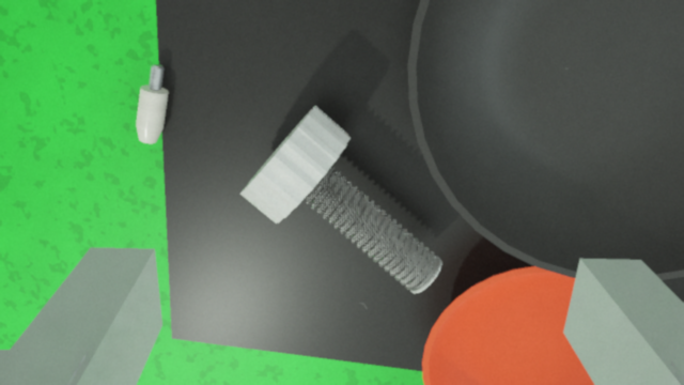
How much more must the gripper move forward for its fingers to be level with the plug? about 14.4 cm
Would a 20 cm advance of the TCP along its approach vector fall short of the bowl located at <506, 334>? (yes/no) no
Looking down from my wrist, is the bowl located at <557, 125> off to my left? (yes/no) no
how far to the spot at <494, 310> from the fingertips about 17.2 cm
